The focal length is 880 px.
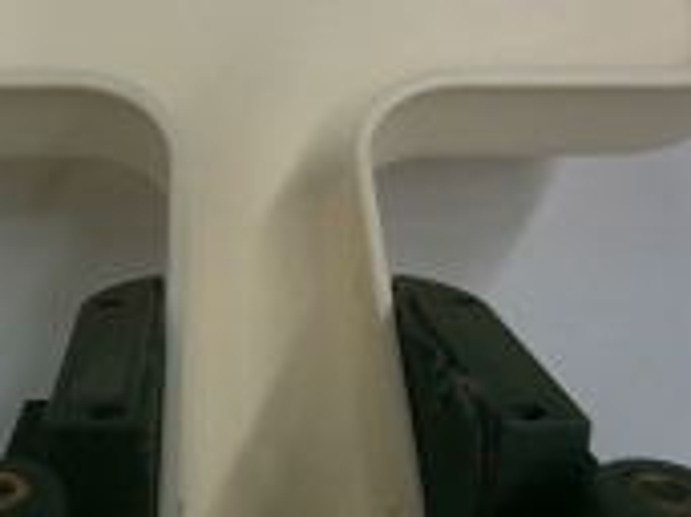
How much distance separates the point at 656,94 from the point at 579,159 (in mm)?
79

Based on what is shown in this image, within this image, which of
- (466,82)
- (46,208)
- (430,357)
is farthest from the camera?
(46,208)

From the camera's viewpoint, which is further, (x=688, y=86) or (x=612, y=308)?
(x=612, y=308)

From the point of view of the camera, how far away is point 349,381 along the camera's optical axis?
101 millimetres

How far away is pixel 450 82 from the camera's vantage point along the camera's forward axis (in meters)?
0.110

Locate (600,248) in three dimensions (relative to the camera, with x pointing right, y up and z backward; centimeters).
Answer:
(5.0, 0.2, -18.9)

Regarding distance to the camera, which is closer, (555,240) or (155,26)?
(155,26)

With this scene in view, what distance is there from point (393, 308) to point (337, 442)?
0.053 feet

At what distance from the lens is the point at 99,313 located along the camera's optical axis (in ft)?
0.303

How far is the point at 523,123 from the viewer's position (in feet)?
0.405

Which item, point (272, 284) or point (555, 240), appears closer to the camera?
point (272, 284)

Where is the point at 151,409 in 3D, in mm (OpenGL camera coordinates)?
(-17, -14, -77)

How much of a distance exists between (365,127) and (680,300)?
0.106 metres

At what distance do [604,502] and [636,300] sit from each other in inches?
4.77

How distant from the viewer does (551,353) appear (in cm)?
18.0

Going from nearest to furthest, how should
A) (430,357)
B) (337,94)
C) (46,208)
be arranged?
(430,357) → (337,94) → (46,208)

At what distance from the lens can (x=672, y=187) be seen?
197 millimetres

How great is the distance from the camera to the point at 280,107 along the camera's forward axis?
0.440ft

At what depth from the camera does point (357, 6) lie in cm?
14.8

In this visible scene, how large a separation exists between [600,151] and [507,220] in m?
0.052

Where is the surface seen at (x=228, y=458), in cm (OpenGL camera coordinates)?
(-1.3, -2.3, -9.7)

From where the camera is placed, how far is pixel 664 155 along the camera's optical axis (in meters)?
0.199
